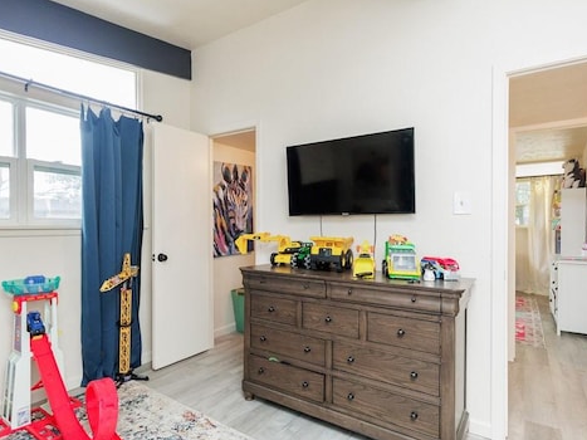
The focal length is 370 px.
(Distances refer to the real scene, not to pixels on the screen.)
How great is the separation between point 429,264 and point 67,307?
2516mm

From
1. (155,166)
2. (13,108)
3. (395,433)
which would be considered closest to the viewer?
(395,433)

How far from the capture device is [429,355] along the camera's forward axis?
1905mm

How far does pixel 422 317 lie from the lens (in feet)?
6.31

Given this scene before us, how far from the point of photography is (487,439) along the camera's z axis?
2.19m

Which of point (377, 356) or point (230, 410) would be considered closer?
point (377, 356)

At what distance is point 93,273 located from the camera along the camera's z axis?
2.59m

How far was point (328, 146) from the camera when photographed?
2659 millimetres

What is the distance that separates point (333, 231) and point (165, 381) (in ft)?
5.80

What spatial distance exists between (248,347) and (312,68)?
213cm

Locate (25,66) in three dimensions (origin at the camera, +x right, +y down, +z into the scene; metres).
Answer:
(-1.90, -1.09, 2.46)

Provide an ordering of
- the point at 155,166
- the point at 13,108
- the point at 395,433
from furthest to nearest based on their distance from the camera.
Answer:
1. the point at 155,166
2. the point at 13,108
3. the point at 395,433

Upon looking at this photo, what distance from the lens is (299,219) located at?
2906mm

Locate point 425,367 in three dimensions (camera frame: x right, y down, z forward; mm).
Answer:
(659, 751, 1913)

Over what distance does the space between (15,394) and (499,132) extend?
3214mm

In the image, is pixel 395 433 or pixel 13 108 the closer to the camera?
pixel 395 433

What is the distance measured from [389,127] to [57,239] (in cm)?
246

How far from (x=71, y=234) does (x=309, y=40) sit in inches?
91.9

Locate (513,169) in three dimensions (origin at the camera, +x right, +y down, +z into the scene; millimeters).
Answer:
(2000, -462, 3584)

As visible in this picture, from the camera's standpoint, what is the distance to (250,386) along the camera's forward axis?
2513 mm

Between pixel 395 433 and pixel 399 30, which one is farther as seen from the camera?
pixel 399 30

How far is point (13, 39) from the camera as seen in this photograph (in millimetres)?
2379

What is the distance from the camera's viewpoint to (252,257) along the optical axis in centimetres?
451
